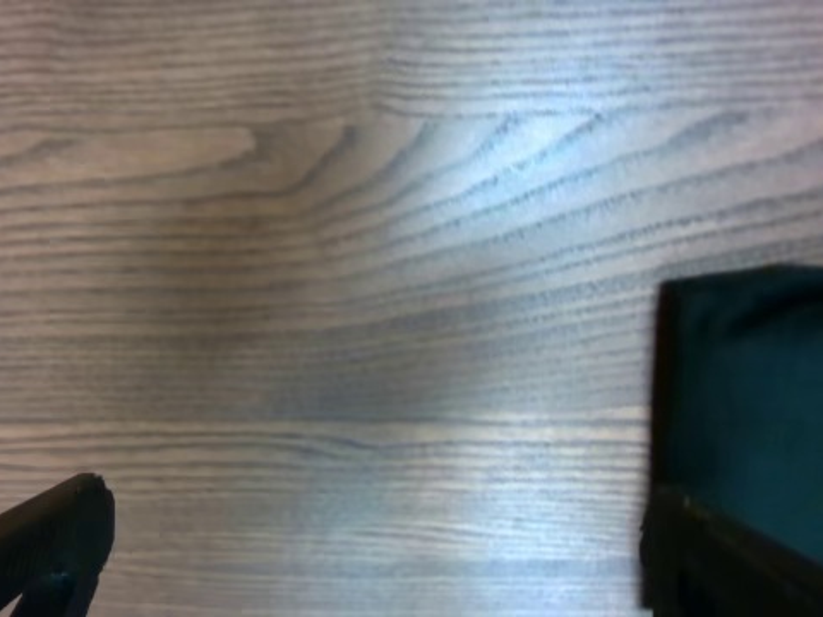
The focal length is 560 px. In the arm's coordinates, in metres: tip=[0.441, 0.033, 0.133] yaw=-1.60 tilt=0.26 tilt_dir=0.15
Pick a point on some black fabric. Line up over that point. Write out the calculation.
Black fabric: at (792, 376)
Spot straight below the gripper: (394, 325)
Offset right in the picture ≈ 0.164 m
Offset up in the picture ≈ -0.017 m
Picture right, in the arm's axes = (cos(yaw), sin(yaw)) = (cos(-1.60), sin(-1.60)) = (-0.029, -1.000)
Picture up, in the arm's axes = (-sin(yaw), cos(yaw)) = (1.000, -0.029)
Move = offset right · picture right + offset up · picture up = 0.164 · (-0.029, -1.000) + (-0.017) · (1.000, -0.029) = (-0.022, -0.164) m
New position = tip + move = (0.441, 0.033) + (-0.022, -0.164) = (0.419, -0.131) m
Distance to move = √((-0.022)² + (-0.164)²) = 0.165 m
Lined up before moving (within 0.02 m)? 0.165 ≥ 0.02, so no
